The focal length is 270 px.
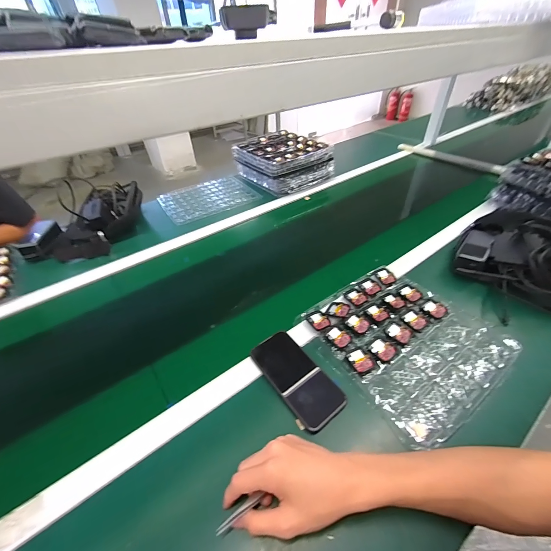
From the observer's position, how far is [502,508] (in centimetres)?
28.4

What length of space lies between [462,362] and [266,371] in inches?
12.80

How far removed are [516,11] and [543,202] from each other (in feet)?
1.475

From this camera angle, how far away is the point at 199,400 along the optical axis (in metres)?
0.429

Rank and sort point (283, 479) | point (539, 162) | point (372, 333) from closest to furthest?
point (283, 479) < point (372, 333) < point (539, 162)

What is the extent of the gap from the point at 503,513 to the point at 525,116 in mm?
2661

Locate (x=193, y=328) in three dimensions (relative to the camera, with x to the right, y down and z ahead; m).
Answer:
(-0.401, 0.258, 1.332)

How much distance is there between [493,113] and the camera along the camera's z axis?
169.3cm

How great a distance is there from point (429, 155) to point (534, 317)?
931mm

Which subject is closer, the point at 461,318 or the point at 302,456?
the point at 302,456

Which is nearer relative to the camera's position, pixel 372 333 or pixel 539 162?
pixel 372 333

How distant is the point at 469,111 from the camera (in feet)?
5.878

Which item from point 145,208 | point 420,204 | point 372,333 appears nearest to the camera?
point 372,333

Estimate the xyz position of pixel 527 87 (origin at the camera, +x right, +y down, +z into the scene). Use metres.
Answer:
(1.635, -1.219, 1.777)

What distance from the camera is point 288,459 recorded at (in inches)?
11.75

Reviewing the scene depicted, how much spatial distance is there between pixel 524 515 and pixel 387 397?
0.555 ft

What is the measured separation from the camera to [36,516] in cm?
33.1

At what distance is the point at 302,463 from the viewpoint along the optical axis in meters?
0.299

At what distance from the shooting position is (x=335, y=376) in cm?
44.1

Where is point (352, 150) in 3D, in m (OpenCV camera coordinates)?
(0.432, -0.697, 1.527)

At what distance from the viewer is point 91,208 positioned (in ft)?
2.525

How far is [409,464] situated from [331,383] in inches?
5.83

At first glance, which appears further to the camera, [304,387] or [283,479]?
[304,387]
